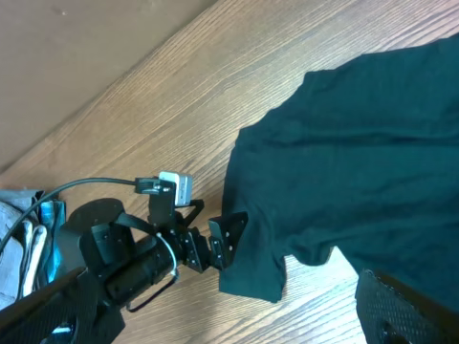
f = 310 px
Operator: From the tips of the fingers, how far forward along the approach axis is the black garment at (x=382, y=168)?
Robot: 31.4 centimeters
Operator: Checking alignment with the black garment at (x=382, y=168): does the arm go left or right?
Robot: Right
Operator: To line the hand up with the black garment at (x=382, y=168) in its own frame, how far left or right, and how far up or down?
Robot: Right: 21.2 centimeters / down: 10.1 centimeters
